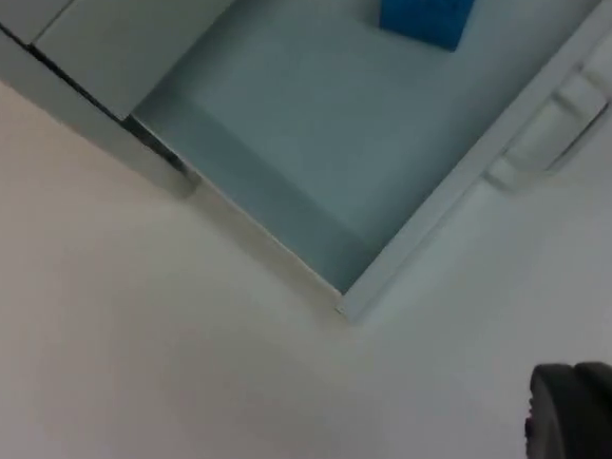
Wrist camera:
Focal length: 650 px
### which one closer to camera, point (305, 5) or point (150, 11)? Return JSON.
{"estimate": "point (150, 11)"}

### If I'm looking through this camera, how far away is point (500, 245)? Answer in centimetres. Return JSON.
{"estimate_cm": 37.0}

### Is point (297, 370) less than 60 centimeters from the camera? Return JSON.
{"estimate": true}

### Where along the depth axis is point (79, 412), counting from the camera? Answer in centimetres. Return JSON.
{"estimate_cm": 40.9}

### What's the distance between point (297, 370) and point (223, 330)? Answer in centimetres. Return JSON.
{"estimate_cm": 5.3}

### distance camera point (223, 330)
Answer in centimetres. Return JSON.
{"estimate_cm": 39.8}

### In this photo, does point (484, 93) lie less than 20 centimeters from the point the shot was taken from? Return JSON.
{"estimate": false}

